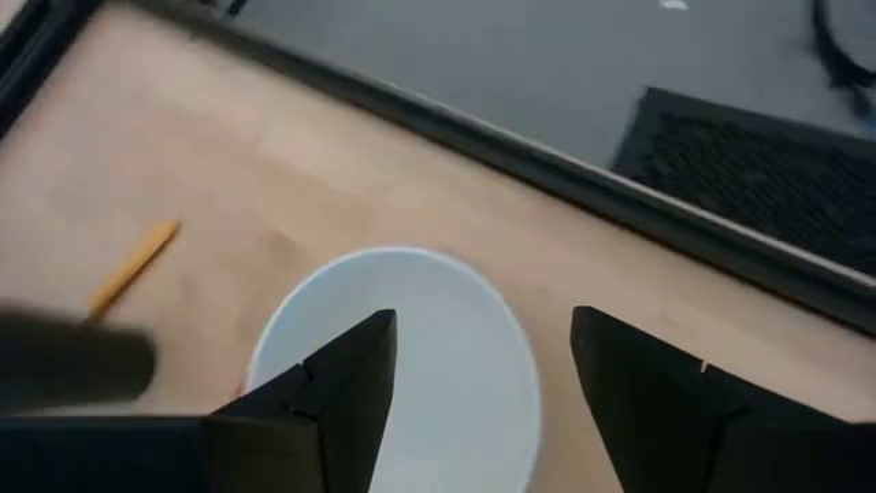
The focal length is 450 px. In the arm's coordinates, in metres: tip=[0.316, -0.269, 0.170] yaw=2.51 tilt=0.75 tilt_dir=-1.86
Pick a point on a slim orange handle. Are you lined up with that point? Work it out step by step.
Slim orange handle: pixel (134, 267)
Spot straight below the gripper: (541, 370)
Error right in the image ≈ -0.321 m
Error up in the image ≈ 0.086 m
Image right, in the arm's axes = (cos(yaw), sin(yaw)) = (cos(2.51), sin(2.51)) = (-0.807, 0.590)
Image up, in the arm's axes = (-sin(yaw), cos(yaw)) = (-0.590, -0.807)
Move = error right × image right + error up × image up = -0.321 × (-0.807, 0.590) + 0.086 × (-0.590, -0.807) = (0.208, -0.259) m
Target = tip + move = (0.316, -0.269) + (0.208, -0.259) = (0.524, -0.528) m
Distance to move = √(0.208² + (-0.259)²) = 0.332 m
Lined up (within 0.02 m)? 0.332 ≥ 0.02, so no
